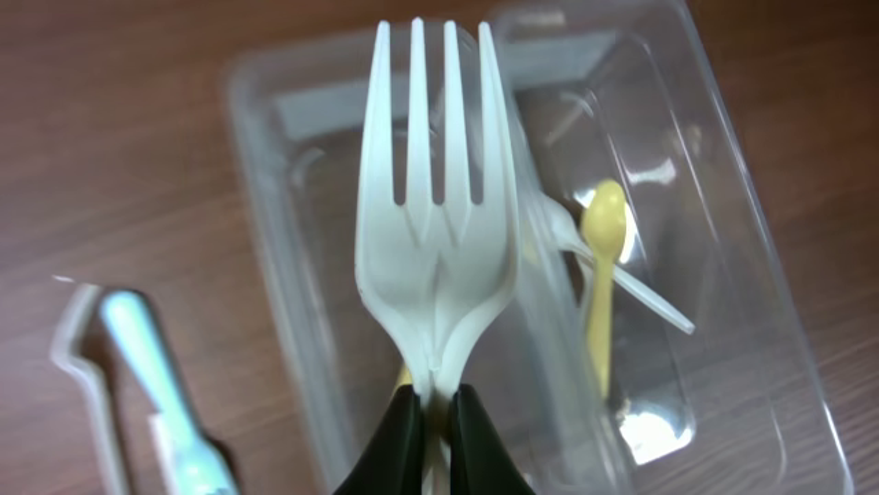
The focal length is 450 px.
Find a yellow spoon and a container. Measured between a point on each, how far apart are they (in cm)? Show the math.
Yellow spoon: pixel (602, 222), depth ≈ 32.3 cm
Container: pixel (716, 426), depth ≈ 34.1 cm
Offset across the image ≈ 18.4 cm
Depth offset = 34.1 - 32.3 = 1.8 cm
Distance = sqrt(offset across the image^2 + depth offset^2) = sqrt(18.4^2 + 1.8^2) = 18.5 cm
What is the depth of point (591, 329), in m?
0.33
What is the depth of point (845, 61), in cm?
42.0
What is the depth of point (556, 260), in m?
0.33
